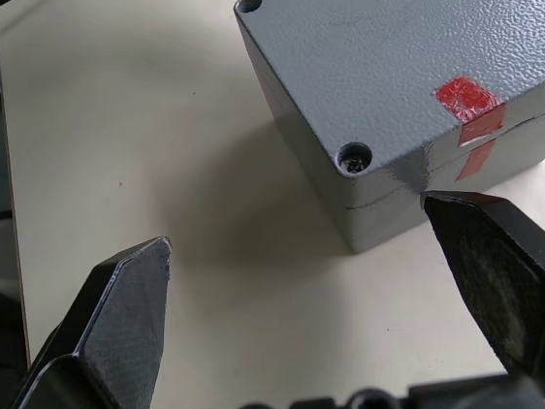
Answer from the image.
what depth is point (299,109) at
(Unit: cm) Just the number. 9.0
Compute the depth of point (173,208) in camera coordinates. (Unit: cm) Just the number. 15.3
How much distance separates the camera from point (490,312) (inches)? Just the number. 3.0
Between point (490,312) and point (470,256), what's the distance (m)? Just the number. 0.012
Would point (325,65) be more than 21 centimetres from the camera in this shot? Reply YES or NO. NO
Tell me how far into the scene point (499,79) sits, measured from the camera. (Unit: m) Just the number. 0.084
